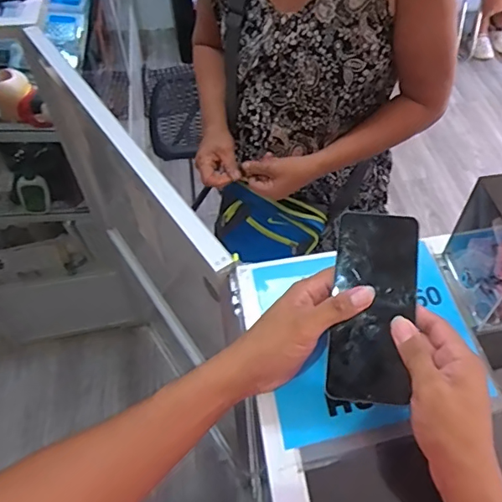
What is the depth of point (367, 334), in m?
0.430
